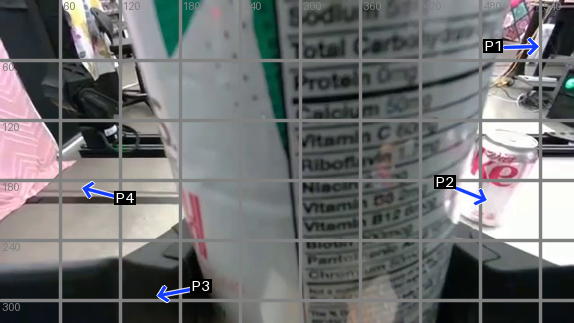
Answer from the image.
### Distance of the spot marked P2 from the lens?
Approximately 0.381 m

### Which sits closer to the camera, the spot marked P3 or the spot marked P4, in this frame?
The spot marked P3

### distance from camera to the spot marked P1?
Approximately 2.903 m

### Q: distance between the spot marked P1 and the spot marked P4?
Approximately 3.911 m

